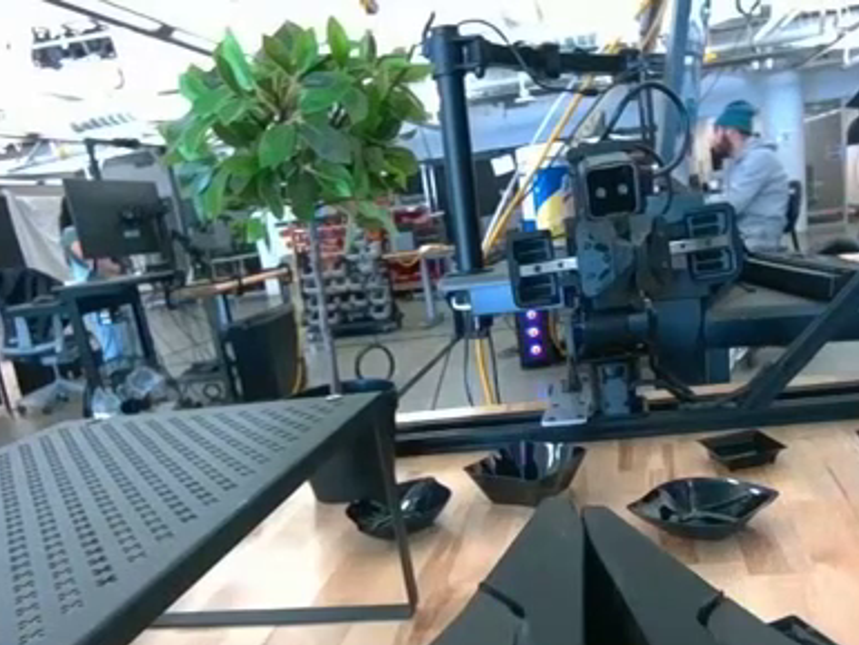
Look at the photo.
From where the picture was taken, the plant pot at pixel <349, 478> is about 72.8 cm away.
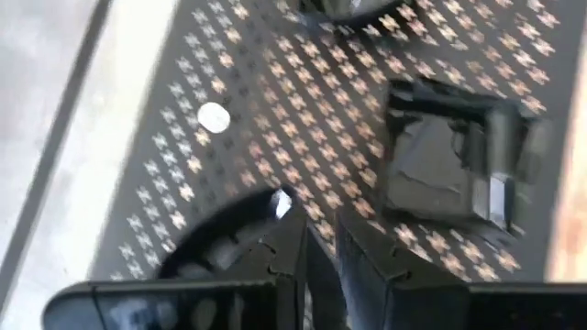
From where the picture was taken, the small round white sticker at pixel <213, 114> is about 17.0 cm away.
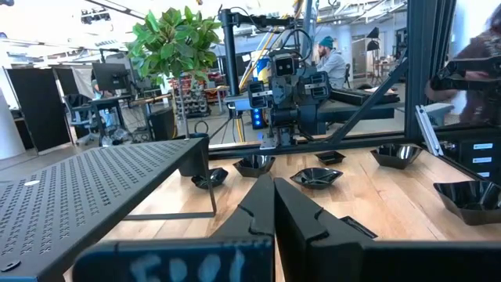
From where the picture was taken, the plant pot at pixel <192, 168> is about 73.0 cm away.
